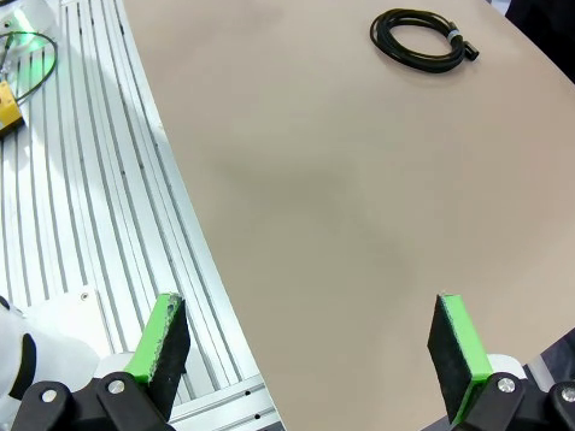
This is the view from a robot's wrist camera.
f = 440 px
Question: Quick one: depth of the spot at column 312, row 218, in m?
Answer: 0.423 m

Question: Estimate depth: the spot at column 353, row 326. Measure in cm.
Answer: 36.8 cm

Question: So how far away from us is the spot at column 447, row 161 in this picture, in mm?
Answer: 465 mm

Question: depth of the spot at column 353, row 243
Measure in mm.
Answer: 409 mm

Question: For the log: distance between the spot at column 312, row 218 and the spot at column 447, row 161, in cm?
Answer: 17.3 cm

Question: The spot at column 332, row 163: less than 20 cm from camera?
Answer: no

